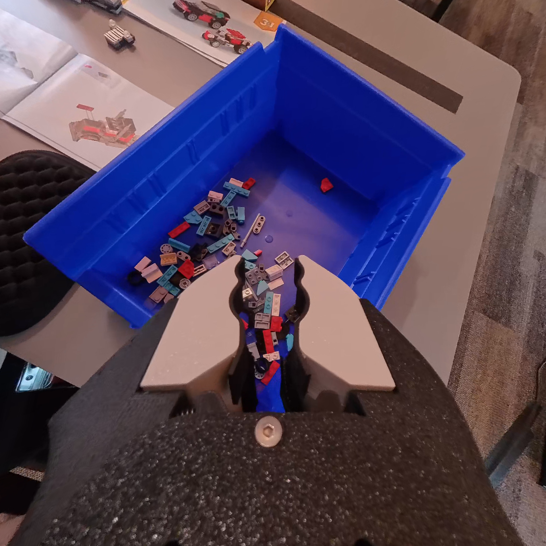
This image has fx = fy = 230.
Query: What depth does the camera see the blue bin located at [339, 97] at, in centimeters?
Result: The range from the camera to the blue bin located at [339, 97] is 23.3cm.
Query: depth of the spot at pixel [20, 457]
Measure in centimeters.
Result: The distance between the lens and the spot at pixel [20, 457] is 31.5cm.
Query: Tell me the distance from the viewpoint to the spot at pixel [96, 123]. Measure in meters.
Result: Measured from the camera, the spot at pixel [96, 123] is 0.273m away.
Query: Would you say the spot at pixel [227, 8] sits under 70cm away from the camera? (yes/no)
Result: Yes.
